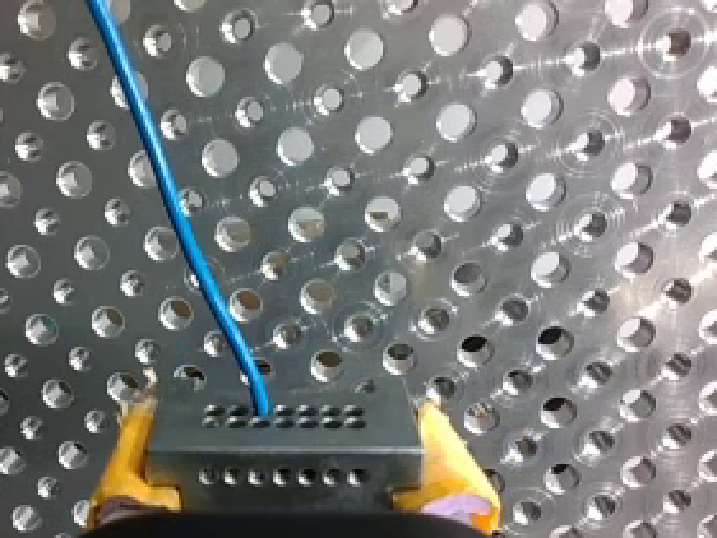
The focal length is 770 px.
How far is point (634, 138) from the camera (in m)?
0.186
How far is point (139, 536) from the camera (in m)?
0.081
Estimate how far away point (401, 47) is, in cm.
18.6
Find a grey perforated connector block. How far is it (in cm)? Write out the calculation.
Pixel: (317, 457)
Opposite edges: (149, 450), (419, 450)
Size in the image = 419 − 149 = 270 px
Physical size ≈ 4.0 cm
Depth = focal length × physical size / size in the image = 770 × 4.0 / 270 = 11.4 cm
